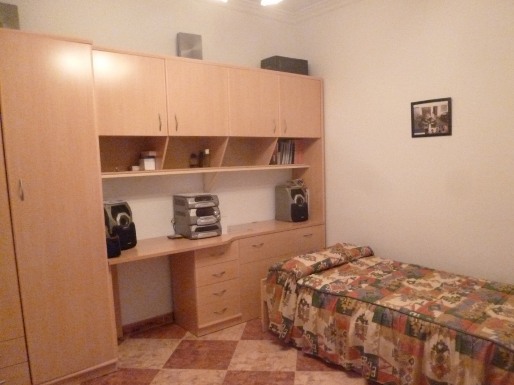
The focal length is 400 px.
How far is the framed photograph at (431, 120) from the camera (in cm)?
296.6
